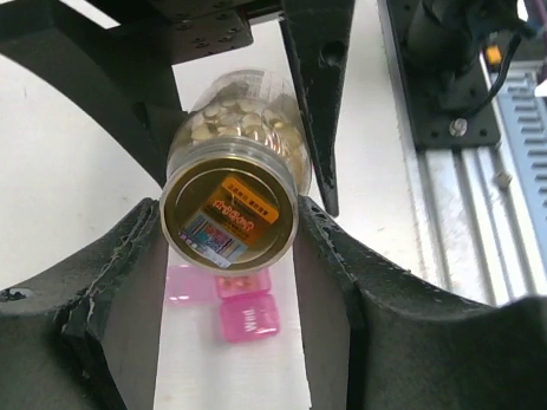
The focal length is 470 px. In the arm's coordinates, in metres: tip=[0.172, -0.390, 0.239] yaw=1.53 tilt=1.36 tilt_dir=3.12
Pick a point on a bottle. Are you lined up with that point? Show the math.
Bottle: pixel (238, 171)
Where the gripper would land, going straight down: (232, 209)
Error right in the picture: about 0.004 m
Error up in the picture: about 0.001 m
Picture right, in the arm's axes = (cos(yaw), sin(yaw)) = (cos(1.53), sin(1.53)) = (0.041, 0.999)
Picture up, in the arm's axes = (-sin(yaw), cos(yaw)) = (-0.999, 0.041)
Move = error right * picture right + error up * picture up = 0.004 * (0.041, 0.999) + 0.001 * (-0.999, 0.041) = (-0.001, 0.004) m
Goal = tip + move = (0.172, -0.390) + (-0.001, 0.004) = (0.171, -0.386) m
Distance to move = sqrt((-0.001)^2 + 0.004^2) = 0.004 m
Lined up (within 0.02 m)? 0.004 < 0.02, so yes
